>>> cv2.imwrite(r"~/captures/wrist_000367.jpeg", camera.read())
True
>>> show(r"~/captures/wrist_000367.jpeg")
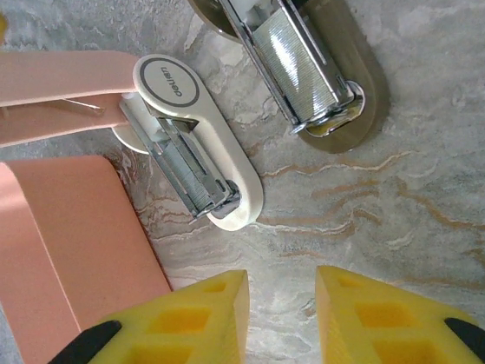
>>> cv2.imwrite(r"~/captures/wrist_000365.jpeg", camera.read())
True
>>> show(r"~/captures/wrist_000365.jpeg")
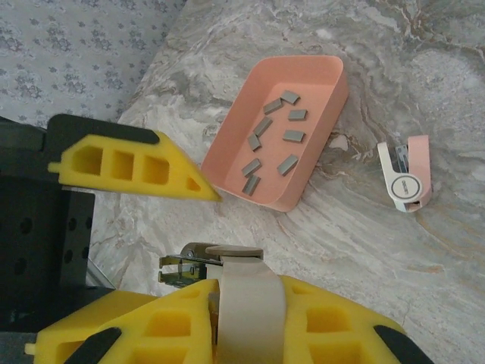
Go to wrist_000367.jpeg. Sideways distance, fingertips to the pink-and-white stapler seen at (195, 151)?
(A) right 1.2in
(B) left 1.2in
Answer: B
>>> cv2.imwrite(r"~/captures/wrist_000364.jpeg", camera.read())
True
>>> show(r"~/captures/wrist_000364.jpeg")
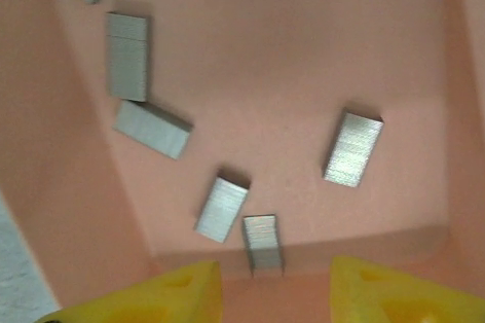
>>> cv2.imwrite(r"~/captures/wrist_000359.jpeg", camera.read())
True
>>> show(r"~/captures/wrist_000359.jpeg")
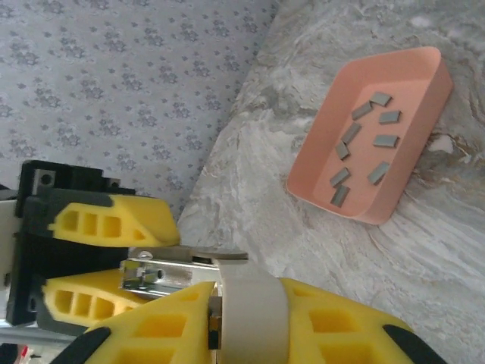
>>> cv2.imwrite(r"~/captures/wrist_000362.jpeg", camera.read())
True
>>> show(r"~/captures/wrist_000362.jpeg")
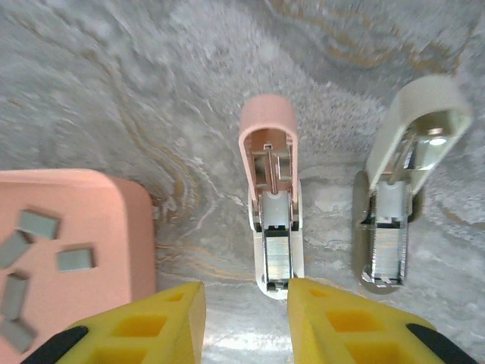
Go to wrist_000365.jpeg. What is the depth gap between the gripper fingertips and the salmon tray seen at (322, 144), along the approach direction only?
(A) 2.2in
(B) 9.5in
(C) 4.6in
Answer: B
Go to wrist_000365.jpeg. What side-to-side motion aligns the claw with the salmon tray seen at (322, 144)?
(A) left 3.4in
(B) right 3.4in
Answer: B
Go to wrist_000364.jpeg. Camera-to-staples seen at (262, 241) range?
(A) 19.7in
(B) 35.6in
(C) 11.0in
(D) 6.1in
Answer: D
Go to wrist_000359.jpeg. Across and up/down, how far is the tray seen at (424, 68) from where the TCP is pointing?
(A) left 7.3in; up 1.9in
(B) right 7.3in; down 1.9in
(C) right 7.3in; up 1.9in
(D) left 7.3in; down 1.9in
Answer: C
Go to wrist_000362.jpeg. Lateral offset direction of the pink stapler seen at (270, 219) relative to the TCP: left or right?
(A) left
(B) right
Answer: B
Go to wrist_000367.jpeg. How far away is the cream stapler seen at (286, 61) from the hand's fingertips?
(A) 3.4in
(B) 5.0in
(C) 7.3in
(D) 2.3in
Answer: D
